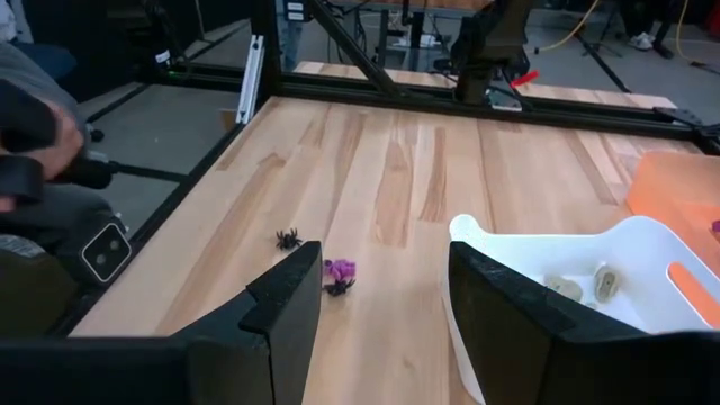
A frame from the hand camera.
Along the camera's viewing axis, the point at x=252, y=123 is 59.5 centimetres out.
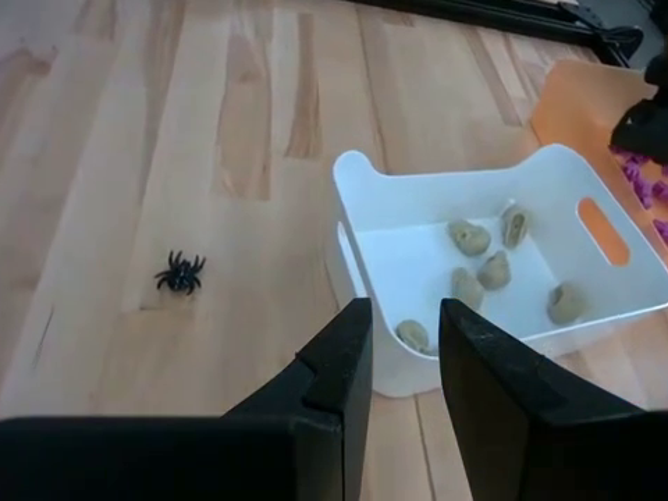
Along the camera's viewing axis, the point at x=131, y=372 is 25.8 centimetres out.
